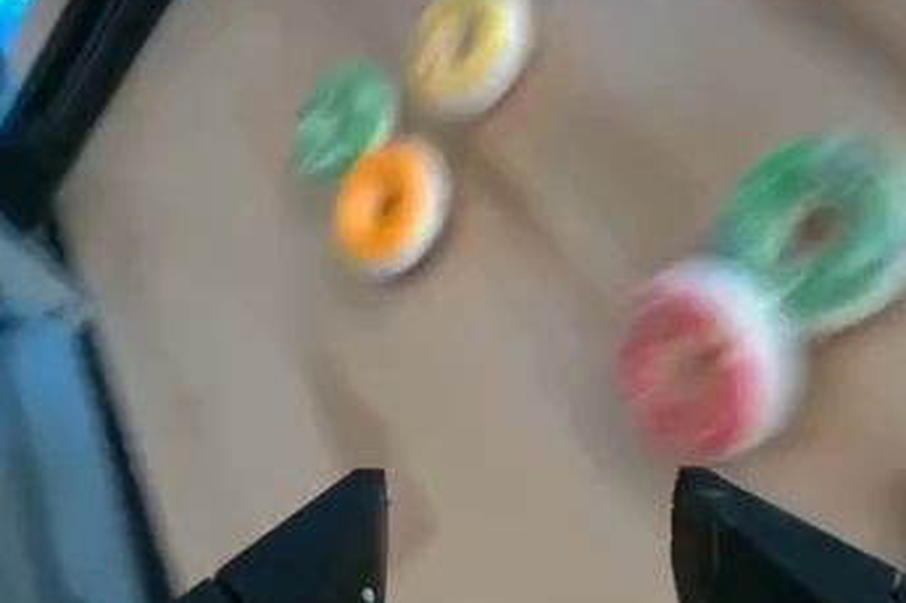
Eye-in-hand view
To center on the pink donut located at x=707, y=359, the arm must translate right.
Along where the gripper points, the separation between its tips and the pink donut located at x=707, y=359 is 3.9 inches.
